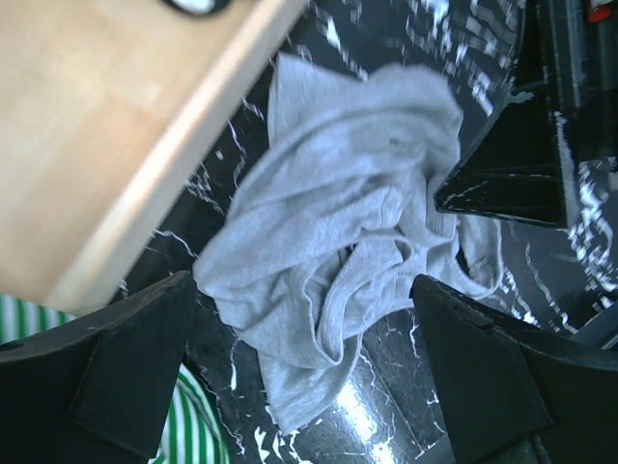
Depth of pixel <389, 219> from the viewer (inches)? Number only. 10.4
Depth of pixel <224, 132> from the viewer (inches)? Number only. 12.8
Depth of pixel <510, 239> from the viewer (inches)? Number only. 13.6
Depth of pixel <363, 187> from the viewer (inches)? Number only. 10.8
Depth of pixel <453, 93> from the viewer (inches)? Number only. 14.7
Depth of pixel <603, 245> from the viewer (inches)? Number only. 14.2
